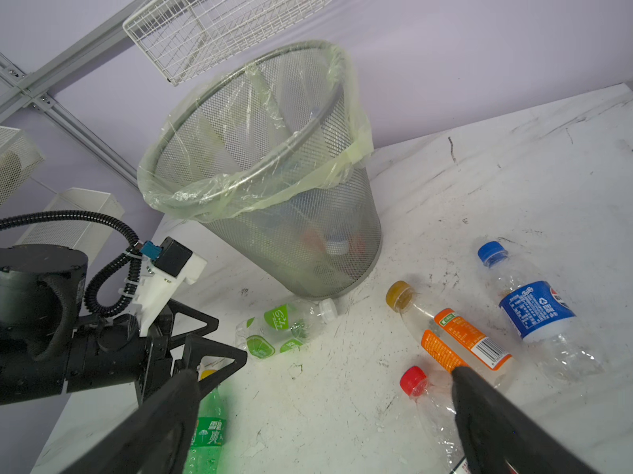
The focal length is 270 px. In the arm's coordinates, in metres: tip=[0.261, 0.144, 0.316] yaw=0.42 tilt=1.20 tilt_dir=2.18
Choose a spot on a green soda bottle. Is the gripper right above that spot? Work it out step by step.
Green soda bottle: pixel (203, 458)
Spot straight below the gripper: (430, 437)
Gap right in the image ≈ -0.288 m
Gap up in the image ≈ -0.016 m
Image right, in the arm's axes = (cos(yaw), sin(yaw)) = (cos(0.42), sin(0.42)) = (0.913, 0.408)
Image up, in the arm's axes = (-sin(yaw), cos(yaw)) = (-0.408, 0.913)
Move = gap right × image right + gap up × image up = -0.288 × (0.913, 0.408) + (-0.016) × (-0.408, 0.913) = (-0.256, -0.132) m
Goal = tip + move = (0.261, 0.144) + (-0.256, -0.132) = (0.005, 0.012) m
Distance to move = √((-0.256)² + (-0.132)²) = 0.288 m
Lined up (within 0.02 m)? 0.288 ≥ 0.02, so no
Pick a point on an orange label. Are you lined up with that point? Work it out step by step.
Orange label: pixel (450, 321)
Spot straight below the gripper: (430, 437)
Gap right in the image ≈ 0.054 m
Gap up in the image ≈ 0.097 m
Image right, in the arm's axes = (cos(yaw), sin(yaw)) = (cos(0.42), sin(0.42)) = (0.913, 0.408)
Image up, in the arm's axes = (-sin(yaw), cos(yaw)) = (-0.408, 0.913)
Move = gap right × image right + gap up × image up = 0.054 × (0.913, 0.408) + 0.097 × (-0.408, 0.913) = (0.010, 0.111) m
Goal = tip + move = (0.261, 0.144) + (0.010, 0.111) = (0.271, 0.255) m
Distance to move = √(0.010² + 0.111²) = 0.111 m
Lined up (within 0.02 m)? 0.111 ≥ 0.02, so no
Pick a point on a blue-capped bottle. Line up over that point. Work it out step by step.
Blue-capped bottle: pixel (564, 349)
Spot straight below the gripper: (430, 437)
Gap right in the image ≈ 0.147 m
Gap up in the image ≈ 0.058 m
Image right, in the arm's axes = (cos(yaw), sin(yaw)) = (cos(0.42), sin(0.42)) = (0.913, 0.408)
Image up, in the arm's axes = (-sin(yaw), cos(yaw)) = (-0.408, 0.913)
Move = gap right × image right + gap up × image up = 0.147 × (0.913, 0.408) + 0.058 × (-0.408, 0.913) = (0.111, 0.113) m
Goal = tip + move = (0.261, 0.144) + (0.111, 0.113) = (0.372, 0.257) m
Distance to move = √(0.111² + 0.113²) = 0.158 m
Lined up already (within 0.02 m)? 0.158 ≥ 0.02, so no
